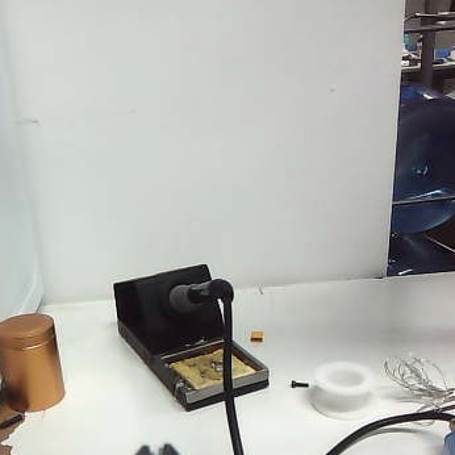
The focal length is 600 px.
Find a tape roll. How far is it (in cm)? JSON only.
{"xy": [341, 391], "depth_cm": 42.7}
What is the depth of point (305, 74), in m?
0.592
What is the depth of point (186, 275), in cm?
51.6
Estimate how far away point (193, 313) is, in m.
0.516
